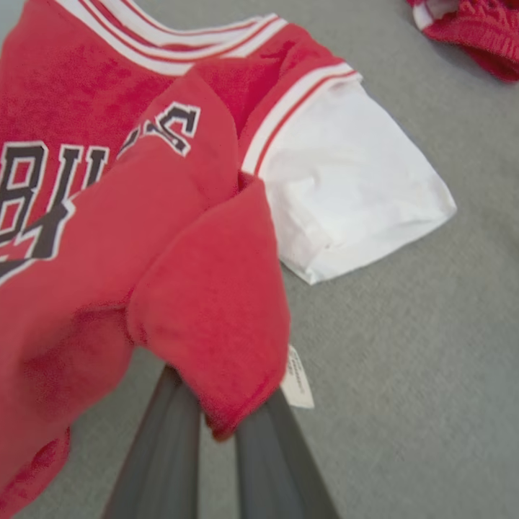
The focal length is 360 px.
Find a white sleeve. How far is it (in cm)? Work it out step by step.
Location: (357, 192)
Endpoints: (287, 120), (387, 254)
Apparent span = sqrt((387 - 287)^2 + (254 - 120)^2) = 167 px
True span: about 9.7 cm
Distance = focal length * true span / apparent span = 360 * 9.7 / 167 = 20.9 cm
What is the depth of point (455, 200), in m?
0.225
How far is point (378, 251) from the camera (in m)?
0.200
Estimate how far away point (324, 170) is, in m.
0.204
